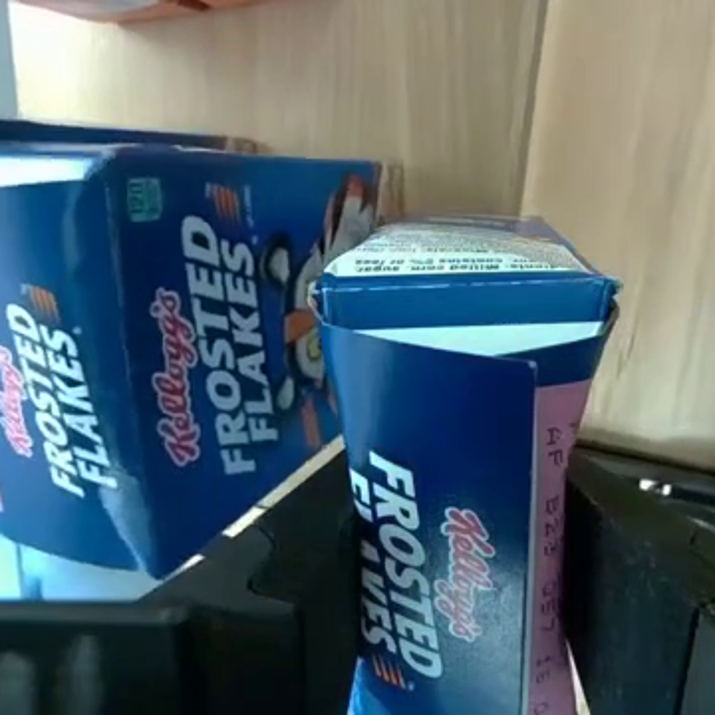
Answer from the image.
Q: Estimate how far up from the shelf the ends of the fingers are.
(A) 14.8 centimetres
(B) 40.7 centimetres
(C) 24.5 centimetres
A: C
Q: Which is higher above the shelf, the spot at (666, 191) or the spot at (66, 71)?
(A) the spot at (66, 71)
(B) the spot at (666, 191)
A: A
